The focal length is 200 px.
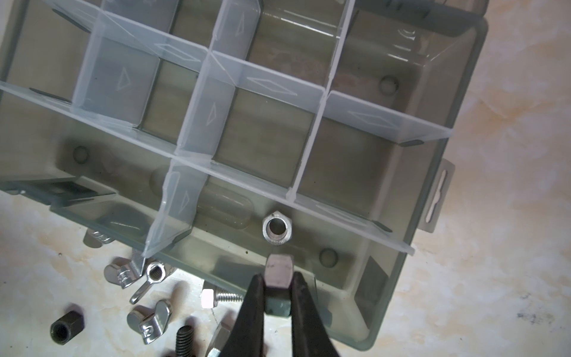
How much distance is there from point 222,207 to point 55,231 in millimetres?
167

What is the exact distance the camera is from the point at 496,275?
16.4 centimetres

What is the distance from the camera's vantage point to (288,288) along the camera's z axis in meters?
0.089

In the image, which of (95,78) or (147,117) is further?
(147,117)

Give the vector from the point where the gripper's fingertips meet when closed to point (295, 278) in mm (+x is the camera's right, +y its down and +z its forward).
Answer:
(6, -7, -5)

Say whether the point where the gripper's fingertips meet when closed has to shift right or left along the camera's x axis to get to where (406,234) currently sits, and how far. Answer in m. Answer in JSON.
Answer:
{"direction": "right", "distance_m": 0.077}

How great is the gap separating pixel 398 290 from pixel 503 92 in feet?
0.569

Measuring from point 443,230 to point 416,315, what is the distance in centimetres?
7.0

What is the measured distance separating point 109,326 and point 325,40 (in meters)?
0.311

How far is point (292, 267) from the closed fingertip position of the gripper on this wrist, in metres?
0.010

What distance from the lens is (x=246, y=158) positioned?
0.576 feet

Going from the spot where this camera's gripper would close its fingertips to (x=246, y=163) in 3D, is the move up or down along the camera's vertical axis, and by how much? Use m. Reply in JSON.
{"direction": "up", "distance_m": 0.059}

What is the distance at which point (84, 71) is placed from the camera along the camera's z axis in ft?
0.413

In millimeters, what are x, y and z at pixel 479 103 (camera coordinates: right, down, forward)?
(163, -53, 163)

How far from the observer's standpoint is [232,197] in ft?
0.575

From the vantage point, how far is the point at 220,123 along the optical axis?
169 millimetres

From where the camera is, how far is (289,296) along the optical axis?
88 mm

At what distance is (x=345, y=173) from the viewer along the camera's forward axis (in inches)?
6.66

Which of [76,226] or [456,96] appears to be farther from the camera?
[76,226]

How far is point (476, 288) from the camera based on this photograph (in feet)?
0.541

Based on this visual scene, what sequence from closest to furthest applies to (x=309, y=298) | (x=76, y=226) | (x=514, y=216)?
1. (x=309, y=298)
2. (x=514, y=216)
3. (x=76, y=226)

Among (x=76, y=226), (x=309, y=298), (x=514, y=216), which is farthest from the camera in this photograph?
(x=76, y=226)

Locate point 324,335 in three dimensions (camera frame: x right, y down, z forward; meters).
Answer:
(0.014, 0.046, 0.061)

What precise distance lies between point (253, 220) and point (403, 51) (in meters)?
0.179

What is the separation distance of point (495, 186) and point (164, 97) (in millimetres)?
290

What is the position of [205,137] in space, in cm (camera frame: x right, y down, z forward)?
(-5.6, -2.6, 15.1)

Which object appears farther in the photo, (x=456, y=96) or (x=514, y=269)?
(x=514, y=269)
